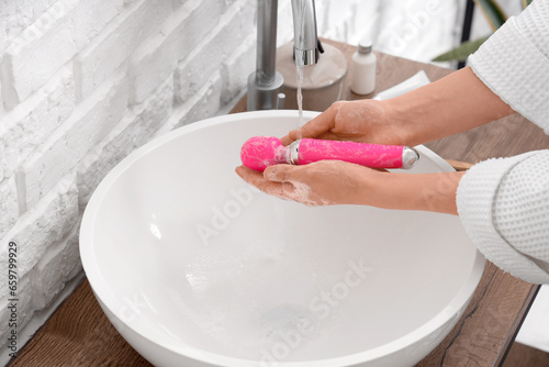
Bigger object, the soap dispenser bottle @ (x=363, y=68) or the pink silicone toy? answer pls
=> the pink silicone toy
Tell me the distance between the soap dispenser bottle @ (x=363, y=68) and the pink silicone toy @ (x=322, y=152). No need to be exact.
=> 0.4 m
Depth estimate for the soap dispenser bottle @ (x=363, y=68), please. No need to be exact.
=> 1.5 m
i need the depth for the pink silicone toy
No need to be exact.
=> 1.2 m
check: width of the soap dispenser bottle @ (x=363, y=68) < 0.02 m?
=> no
